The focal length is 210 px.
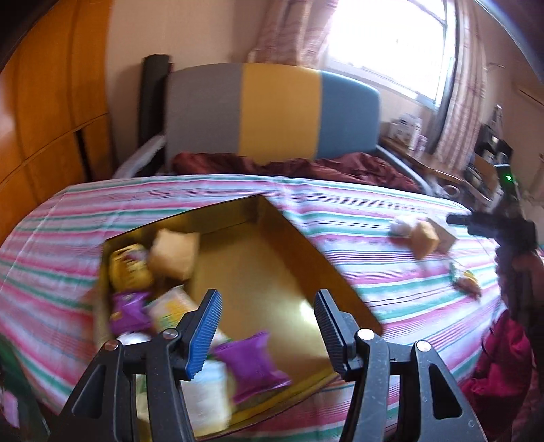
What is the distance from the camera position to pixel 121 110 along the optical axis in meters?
0.893

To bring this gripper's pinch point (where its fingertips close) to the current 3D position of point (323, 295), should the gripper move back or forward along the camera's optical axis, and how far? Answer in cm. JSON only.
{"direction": "back", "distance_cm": 3.0}

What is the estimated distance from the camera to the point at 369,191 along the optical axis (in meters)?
0.517

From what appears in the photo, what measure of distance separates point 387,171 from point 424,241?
0.549m

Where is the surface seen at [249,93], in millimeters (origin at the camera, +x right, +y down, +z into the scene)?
(-83, -662, 799)

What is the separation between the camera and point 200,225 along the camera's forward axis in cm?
31.9

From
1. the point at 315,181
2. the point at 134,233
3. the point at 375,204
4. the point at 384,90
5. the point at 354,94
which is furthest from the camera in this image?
the point at 384,90

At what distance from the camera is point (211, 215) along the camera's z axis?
31.8 cm

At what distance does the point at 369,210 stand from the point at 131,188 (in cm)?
58.5

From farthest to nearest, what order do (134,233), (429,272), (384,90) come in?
1. (384,90)
2. (429,272)
3. (134,233)

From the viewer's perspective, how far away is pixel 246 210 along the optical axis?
1.124ft

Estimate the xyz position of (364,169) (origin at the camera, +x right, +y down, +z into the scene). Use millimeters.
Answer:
(351, -243, 666)

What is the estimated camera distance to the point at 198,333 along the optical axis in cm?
7.6

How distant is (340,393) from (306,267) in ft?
0.579

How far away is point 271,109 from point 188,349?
1005mm

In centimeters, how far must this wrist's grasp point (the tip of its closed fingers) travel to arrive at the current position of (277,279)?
15.2

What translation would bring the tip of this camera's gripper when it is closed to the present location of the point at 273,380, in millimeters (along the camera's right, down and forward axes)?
(6, 93, 23)

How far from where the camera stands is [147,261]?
0.773 feet

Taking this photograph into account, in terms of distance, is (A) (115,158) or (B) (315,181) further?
(A) (115,158)

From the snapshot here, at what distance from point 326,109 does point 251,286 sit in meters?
0.963

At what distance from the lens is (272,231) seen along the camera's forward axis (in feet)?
1.125

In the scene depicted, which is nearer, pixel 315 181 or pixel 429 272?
pixel 429 272

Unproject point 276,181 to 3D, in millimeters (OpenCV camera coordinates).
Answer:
(22, -136, 496)

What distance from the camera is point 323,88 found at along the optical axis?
81.1cm

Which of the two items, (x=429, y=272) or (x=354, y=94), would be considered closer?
(x=429, y=272)

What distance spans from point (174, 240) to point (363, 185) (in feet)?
1.704

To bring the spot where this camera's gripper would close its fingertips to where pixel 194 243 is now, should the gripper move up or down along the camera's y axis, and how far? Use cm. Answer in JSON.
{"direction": "up", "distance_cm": 2.6}
